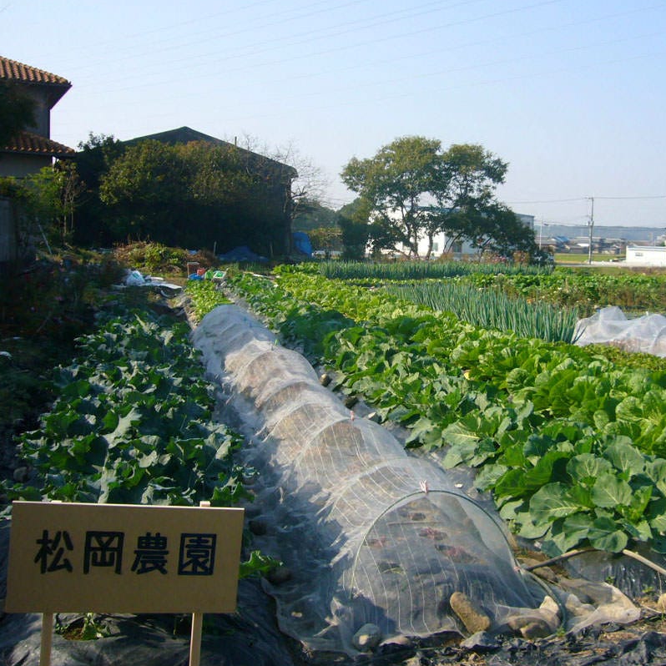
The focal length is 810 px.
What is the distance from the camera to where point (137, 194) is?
2789cm

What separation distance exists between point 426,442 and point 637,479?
1.86 meters

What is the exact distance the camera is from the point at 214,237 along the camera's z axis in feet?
100

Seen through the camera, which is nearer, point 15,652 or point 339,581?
point 15,652

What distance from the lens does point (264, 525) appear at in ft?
16.4

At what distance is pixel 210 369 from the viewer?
9.28 metres

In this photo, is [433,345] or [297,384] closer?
[297,384]

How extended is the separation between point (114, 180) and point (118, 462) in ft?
82.1

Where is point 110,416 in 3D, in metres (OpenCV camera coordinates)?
(-1.38, 0.52, 5.03)

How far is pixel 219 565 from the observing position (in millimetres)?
2965

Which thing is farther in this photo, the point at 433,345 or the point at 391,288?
the point at 391,288

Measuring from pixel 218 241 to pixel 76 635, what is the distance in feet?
91.9

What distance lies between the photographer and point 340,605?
3901 millimetres

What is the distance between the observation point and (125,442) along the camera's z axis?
4590 mm

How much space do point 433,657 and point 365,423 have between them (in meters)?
2.13

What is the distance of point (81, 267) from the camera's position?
13208 millimetres

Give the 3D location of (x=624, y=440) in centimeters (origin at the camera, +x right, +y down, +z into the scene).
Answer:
(170, 63, 470)

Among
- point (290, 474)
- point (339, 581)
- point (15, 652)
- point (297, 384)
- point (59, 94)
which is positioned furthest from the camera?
point (59, 94)

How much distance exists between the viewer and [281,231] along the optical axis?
32809 mm

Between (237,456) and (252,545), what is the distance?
1585 mm

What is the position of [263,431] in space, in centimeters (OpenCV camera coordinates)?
(-55, 78, 642)

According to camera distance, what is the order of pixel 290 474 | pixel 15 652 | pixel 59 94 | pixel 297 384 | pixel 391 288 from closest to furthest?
pixel 15 652 < pixel 290 474 < pixel 297 384 < pixel 391 288 < pixel 59 94

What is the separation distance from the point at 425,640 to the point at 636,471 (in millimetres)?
1743
